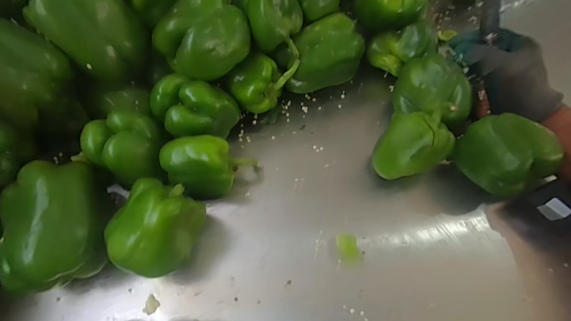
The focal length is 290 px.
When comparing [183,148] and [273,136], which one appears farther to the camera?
[273,136]

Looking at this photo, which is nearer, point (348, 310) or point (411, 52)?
point (348, 310)

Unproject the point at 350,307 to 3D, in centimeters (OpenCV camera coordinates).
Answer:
(6.8, 15.3, 29.7)

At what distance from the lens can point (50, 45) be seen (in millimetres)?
298

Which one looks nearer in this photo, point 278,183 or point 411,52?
point 278,183

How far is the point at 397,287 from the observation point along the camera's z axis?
0.311m

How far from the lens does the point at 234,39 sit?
0.337 metres

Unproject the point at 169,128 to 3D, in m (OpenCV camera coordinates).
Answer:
(-0.134, -0.037, 0.337)

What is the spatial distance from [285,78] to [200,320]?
29.6cm

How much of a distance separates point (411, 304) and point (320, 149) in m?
0.207

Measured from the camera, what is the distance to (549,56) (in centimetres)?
74.4

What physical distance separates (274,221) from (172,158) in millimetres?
134

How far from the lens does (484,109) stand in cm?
39.3

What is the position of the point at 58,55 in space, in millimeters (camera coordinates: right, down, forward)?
(-233, -108, 302)

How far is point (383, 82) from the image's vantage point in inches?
17.81

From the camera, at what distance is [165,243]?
10.54 inches

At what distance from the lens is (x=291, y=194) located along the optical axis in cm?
35.5

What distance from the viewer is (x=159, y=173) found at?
1.060ft

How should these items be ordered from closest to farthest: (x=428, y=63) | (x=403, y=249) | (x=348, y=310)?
(x=348, y=310)
(x=403, y=249)
(x=428, y=63)

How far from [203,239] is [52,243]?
0.136 m

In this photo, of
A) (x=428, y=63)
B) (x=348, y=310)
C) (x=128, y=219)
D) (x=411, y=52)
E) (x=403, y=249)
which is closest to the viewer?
(x=128, y=219)

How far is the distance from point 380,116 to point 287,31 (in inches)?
6.97

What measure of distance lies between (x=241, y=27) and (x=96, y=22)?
151 mm
